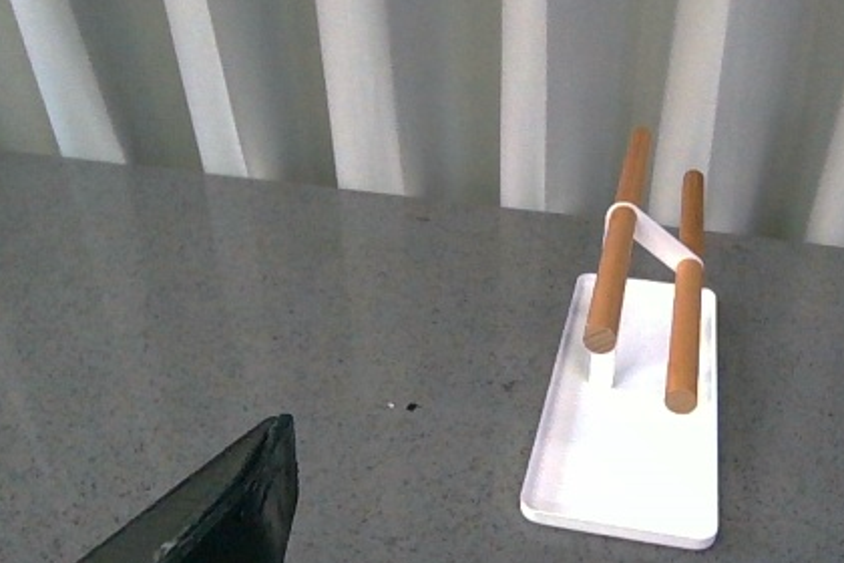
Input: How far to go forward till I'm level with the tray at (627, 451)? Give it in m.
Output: around 0.282 metres
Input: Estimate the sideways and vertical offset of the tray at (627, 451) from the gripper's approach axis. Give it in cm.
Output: right 4.2 centimetres, down 25.4 centimetres
